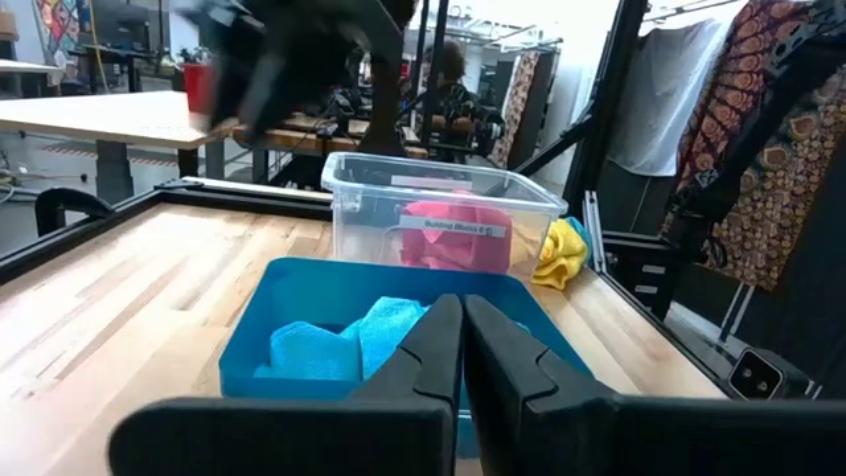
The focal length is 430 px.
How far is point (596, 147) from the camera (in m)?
0.74
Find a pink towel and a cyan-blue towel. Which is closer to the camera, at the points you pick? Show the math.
Pink towel: at (436, 249), depth ≈ 45.2 cm
Cyan-blue towel: at (315, 355), depth ≈ 32.4 cm
Compare the depths: 32.4 < 45.2
Answer: cyan-blue towel
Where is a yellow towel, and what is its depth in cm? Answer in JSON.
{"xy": [565, 249], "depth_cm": 65.6}
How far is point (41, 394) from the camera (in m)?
0.31
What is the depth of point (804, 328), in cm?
185.3
